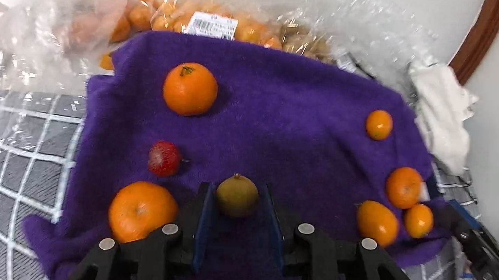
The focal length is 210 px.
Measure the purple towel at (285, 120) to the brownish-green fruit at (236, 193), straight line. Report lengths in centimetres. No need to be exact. 10 cm
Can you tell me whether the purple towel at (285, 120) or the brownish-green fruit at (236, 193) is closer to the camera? The brownish-green fruit
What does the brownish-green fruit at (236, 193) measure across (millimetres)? 25 mm
